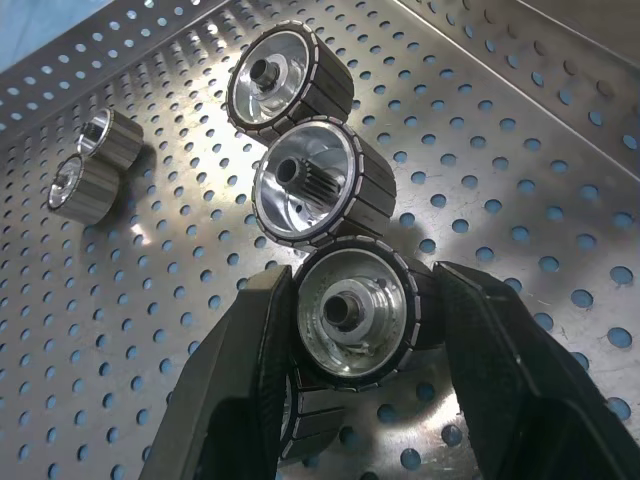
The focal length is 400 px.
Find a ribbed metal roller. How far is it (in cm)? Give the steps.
Location: (367, 304)
Endpoints: (368, 238), (368, 388)
Apparent span = 388 - 238 = 150 px
Physical span ≈ 3.9 cm
Depth = focal length × physical span / apparent span = 400 × 3.9 / 150 = 10.4 cm
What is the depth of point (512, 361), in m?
0.066
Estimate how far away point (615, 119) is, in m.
0.127
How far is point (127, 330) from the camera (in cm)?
17.5
